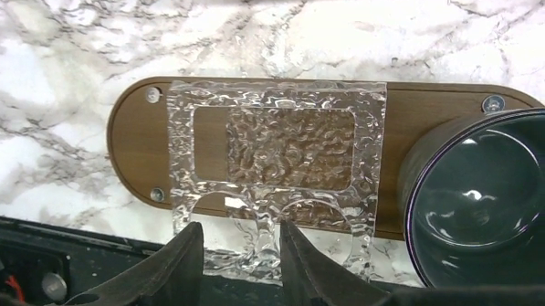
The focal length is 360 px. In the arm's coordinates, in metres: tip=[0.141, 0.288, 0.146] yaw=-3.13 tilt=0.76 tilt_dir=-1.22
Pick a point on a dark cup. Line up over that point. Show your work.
Dark cup: at (476, 200)
Going straight down, the gripper lands at: (260, 216)
Error right in the image ≈ 0.110 m
Error up in the image ≈ -0.002 m
Image right, in the arm's axes = (cos(yaw), sin(yaw)) = (cos(-3.13), sin(-3.13)) = (-1.000, -0.012)
Image up, in the arm's axes = (-sin(yaw), cos(yaw)) = (0.012, -1.000)
Move = error right * image right + error up * image up = 0.110 * (-1.000, -0.012) + (-0.002) * (0.012, -1.000) = (-0.110, 0.001) m
Target = tip + move = (0.141, 0.288) + (-0.110, 0.001) = (0.031, 0.289) m
Distance to move = sqrt((-0.110)^2 + 0.001^2) = 0.110 m
Lined up before moving (within 0.02 m)? 0.110 >= 0.02, so no
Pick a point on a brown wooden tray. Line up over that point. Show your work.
Brown wooden tray: at (134, 136)
Going straight down, the gripper lands at: (260, 216)
Error right in the image ≈ -0.125 m
Error up in the image ≈ 0.036 m
Image right, in the arm's axes = (cos(yaw), sin(yaw)) = (cos(-3.13), sin(-3.13)) = (-1.000, -0.012)
Image up, in the arm's axes = (-sin(yaw), cos(yaw)) = (0.012, -1.000)
Move = error right * image right + error up * image up = -0.125 * (-1.000, -0.012) + 0.036 * (0.012, -1.000) = (0.125, -0.034) m
Target = tip + move = (0.141, 0.288) + (0.125, -0.034) = (0.266, 0.254) m
Distance to move = sqrt(0.125^2 + (-0.034)^2) = 0.130 m
Lined up before moving (within 0.02 m)? 0.130 >= 0.02, so no
